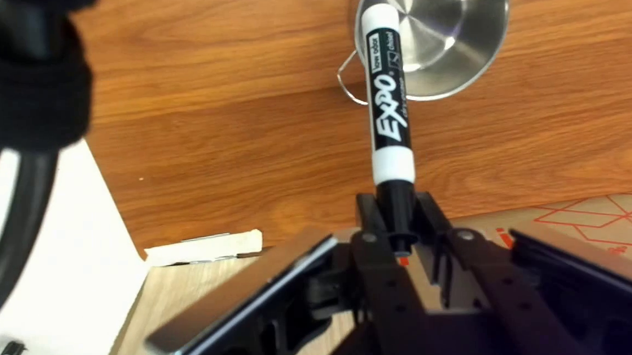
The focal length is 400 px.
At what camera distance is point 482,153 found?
35.6 centimetres

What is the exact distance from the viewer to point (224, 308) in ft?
0.310

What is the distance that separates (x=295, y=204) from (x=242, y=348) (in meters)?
0.286

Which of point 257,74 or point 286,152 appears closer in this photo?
point 257,74

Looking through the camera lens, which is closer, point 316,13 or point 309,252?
point 309,252

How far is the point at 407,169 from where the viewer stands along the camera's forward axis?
0.162 metres

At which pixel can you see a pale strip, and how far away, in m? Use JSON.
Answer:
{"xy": [206, 248], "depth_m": 0.402}

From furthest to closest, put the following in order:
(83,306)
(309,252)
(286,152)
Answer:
(83,306) → (286,152) → (309,252)

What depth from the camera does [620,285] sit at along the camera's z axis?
0.315 feet

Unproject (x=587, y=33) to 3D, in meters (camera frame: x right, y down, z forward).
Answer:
(0.213, -0.113, 0.308)

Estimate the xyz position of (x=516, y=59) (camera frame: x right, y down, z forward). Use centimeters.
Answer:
(16.1, -9.5, 31.8)

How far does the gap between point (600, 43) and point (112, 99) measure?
1.294ft

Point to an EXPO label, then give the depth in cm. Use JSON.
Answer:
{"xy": [386, 96], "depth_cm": 17.5}

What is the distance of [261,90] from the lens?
1.088 feet

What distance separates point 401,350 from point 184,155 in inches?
12.46

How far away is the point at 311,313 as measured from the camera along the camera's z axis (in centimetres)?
11.9

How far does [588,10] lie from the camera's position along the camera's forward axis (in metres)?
0.301

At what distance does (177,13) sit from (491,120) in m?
0.267

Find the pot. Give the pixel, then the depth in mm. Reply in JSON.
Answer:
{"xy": [455, 57], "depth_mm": 288}

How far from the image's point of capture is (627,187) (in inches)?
14.65
